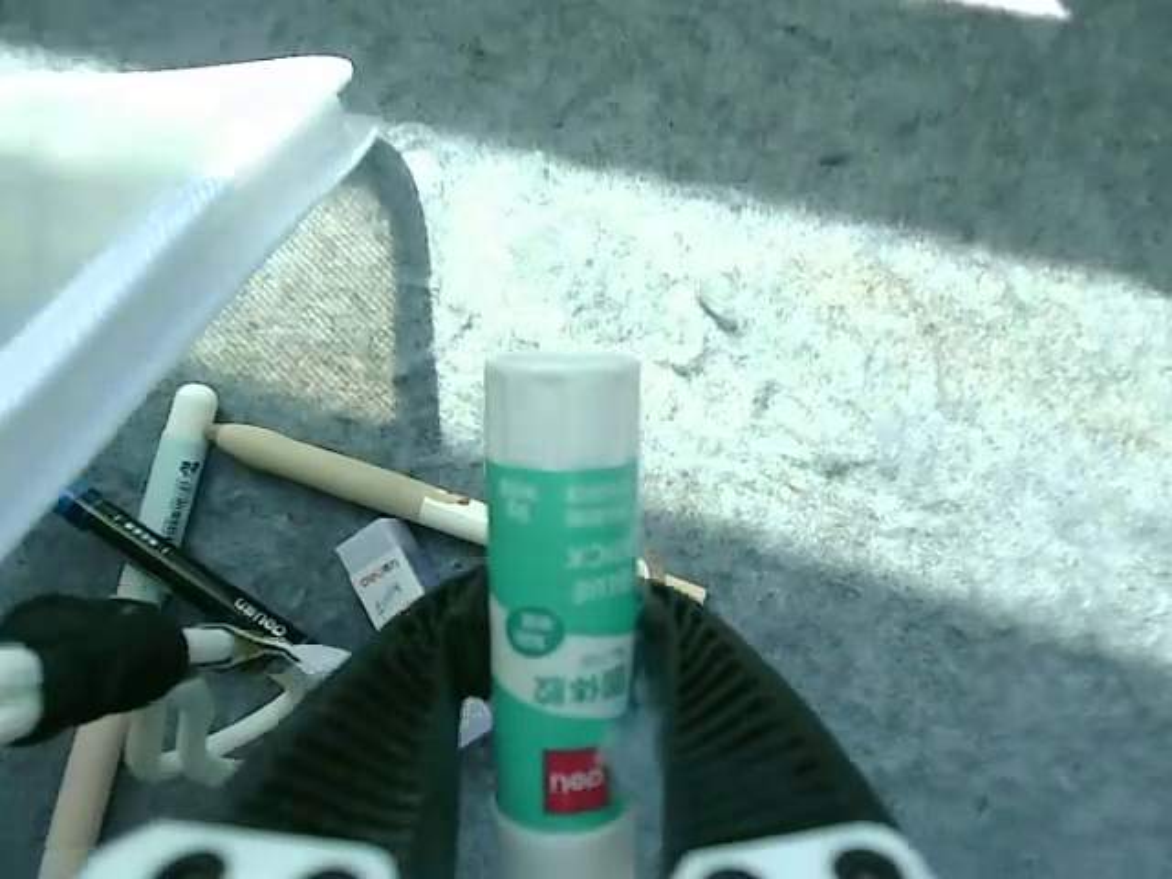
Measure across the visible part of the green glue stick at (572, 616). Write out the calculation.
Real span ≈ 2.0 cm
Opposite edges: (489, 616), (636, 616)
Span in the image = 636 - 489 = 147 px
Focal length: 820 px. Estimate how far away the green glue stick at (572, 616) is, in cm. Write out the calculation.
Distance = focal length · real span / span in the image = 820 · 2.0 / 147 = 11.2 cm
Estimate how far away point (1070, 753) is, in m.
0.202
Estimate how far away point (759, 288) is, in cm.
22.6
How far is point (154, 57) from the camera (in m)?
0.255
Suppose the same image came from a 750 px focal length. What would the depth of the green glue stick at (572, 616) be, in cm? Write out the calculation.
Distance = focal length · real span / span in the image = 750 · 2.0 / 147 = 10.2 cm
